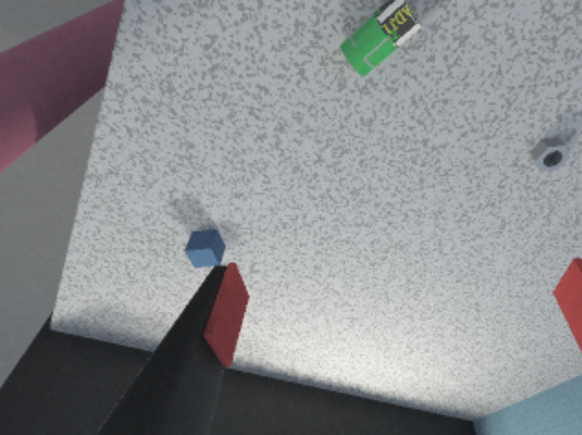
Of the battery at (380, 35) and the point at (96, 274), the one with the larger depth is the point at (96, 274).
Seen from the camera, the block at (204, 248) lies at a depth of 18.0 inches.
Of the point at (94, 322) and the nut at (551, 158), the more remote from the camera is the point at (94, 322).
